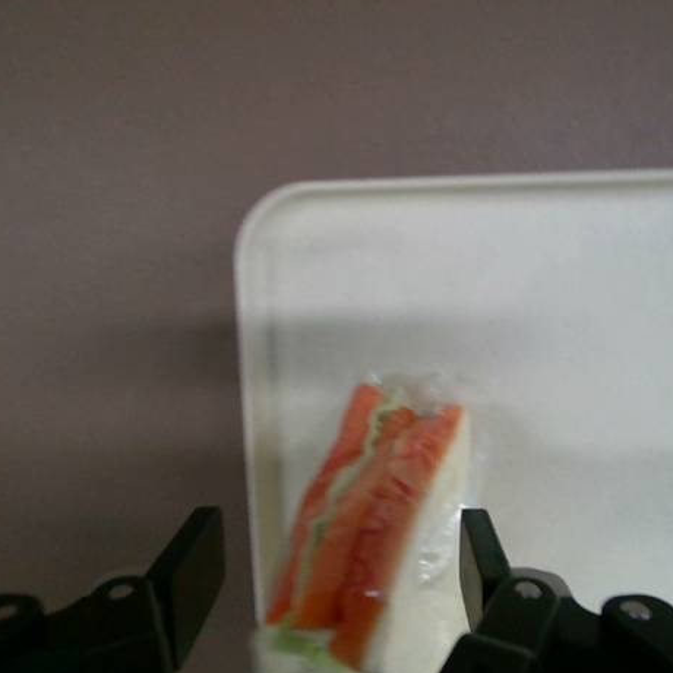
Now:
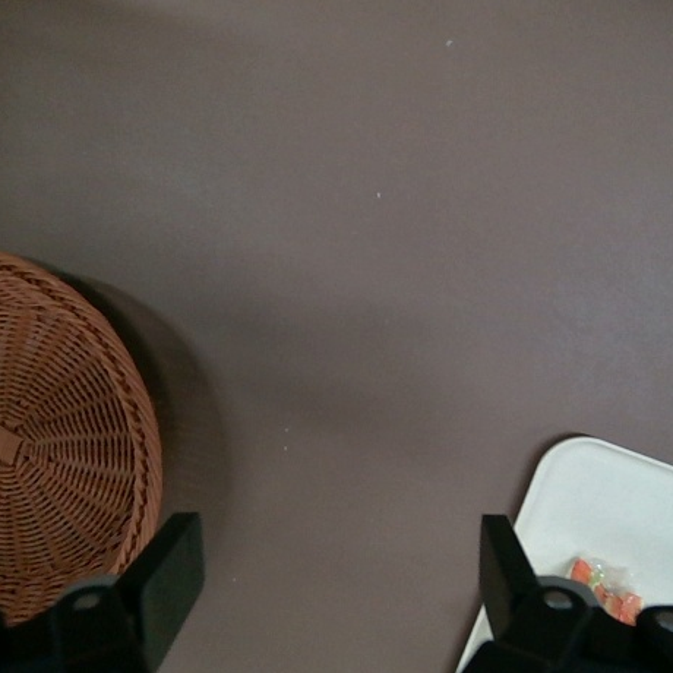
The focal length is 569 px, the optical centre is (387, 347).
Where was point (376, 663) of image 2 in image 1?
hidden
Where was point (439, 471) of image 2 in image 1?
[128, 332]
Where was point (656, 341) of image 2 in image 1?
out of view
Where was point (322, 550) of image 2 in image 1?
[33, 504]
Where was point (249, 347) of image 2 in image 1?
out of view
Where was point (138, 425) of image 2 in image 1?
out of view
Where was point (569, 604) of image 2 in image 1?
on the gripper
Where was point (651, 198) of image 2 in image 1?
out of view
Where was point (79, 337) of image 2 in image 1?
out of view
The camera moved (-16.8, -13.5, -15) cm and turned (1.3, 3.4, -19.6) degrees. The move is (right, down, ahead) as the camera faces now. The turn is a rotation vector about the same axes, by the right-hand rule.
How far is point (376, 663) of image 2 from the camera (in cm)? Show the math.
Match in image 1: hidden, so can't triangulate
Estimated depth ≈ 43.1 cm
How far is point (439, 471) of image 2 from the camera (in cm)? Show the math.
Match in image 1: (128, 332)
Lens distortion: small
Corrected for the turn = (128, 332) rotated by (-1.3, -3.4, 19.6) degrees = (106, 250)
Parallax in x = 106 - 439 = -333 px
Pixels from centre = 106 - 387 = -281 px
Depth = (focal length * move right - pixels from centre * move ahead) / parallax = (569 * (-16.8) - (-281) * (-15)) / (-333) = (-9559.2 - 4215) / (-333) = -13774.2 / (-333) = 41.4 cm
